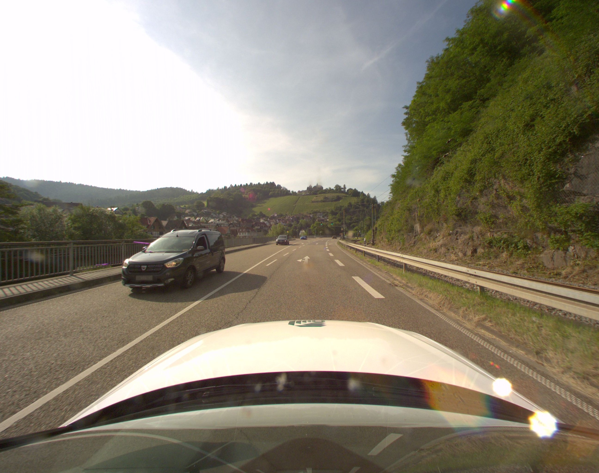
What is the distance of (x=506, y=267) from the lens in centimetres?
1154

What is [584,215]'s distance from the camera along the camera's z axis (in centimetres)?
874

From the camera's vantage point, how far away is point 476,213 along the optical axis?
15.0 metres

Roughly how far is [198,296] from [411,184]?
31.1 metres

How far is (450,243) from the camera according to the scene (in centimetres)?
1672

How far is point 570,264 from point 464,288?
25.3 feet

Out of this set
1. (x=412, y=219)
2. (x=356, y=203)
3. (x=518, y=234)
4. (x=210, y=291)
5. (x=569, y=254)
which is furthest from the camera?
(x=356, y=203)

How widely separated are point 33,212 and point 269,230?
155ft

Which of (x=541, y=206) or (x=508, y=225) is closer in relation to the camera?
(x=541, y=206)

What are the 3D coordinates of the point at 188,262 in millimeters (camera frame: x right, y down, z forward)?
(-3748, 882, 7286)

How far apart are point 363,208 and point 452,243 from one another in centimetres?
2369

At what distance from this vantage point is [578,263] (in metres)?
8.91

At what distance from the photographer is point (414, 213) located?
23.8 m

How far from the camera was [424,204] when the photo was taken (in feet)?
70.3

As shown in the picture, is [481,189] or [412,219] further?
[412,219]

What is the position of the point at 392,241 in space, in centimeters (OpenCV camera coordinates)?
(1148, 81, 2886)

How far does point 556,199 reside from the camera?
9899 millimetres

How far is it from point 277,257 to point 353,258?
5.40 metres

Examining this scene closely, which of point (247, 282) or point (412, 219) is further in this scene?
point (412, 219)

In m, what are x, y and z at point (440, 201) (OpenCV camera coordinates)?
(11.89, -2.86, 19.45)

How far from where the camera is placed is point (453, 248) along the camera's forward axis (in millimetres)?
15903

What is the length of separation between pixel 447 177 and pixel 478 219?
282 inches

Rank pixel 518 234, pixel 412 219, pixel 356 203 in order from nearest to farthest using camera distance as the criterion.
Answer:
pixel 518 234, pixel 412 219, pixel 356 203
